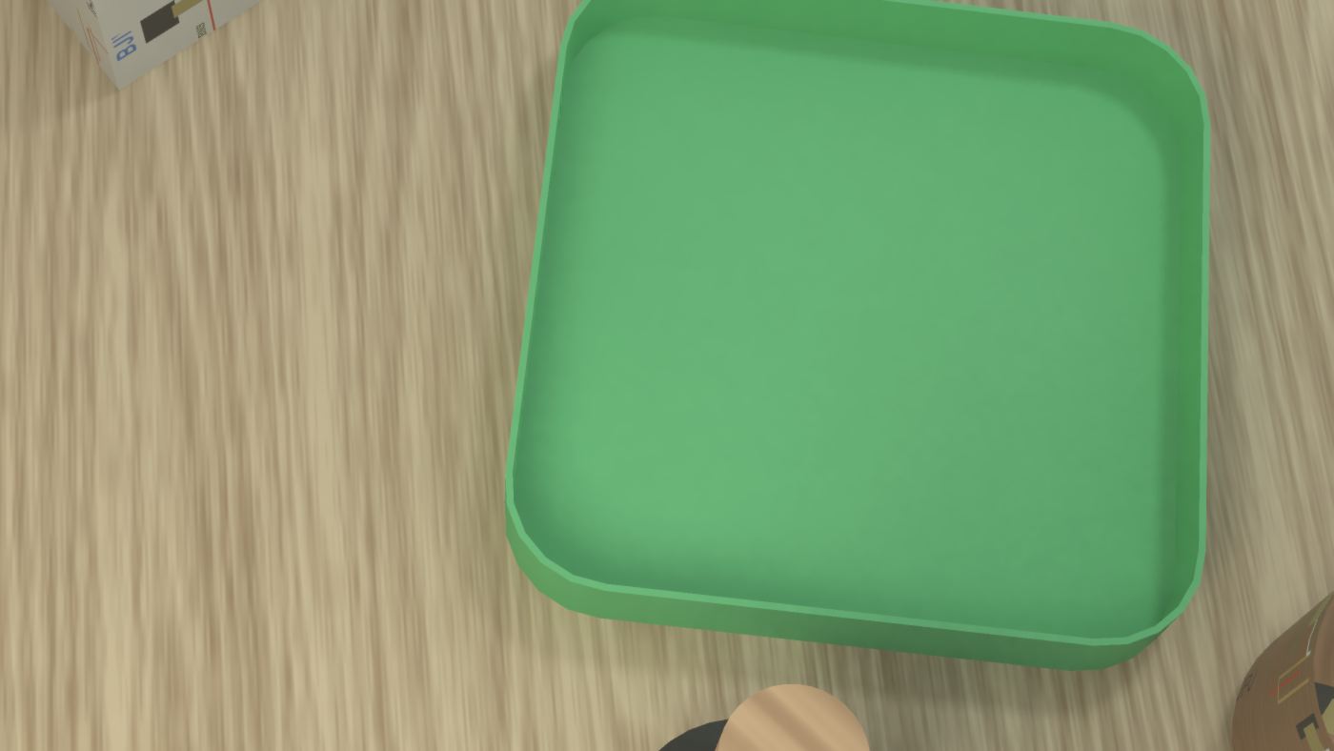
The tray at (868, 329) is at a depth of 744 mm.
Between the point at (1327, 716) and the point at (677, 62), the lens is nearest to the point at (1327, 716).
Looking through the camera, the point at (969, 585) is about 715 mm away.
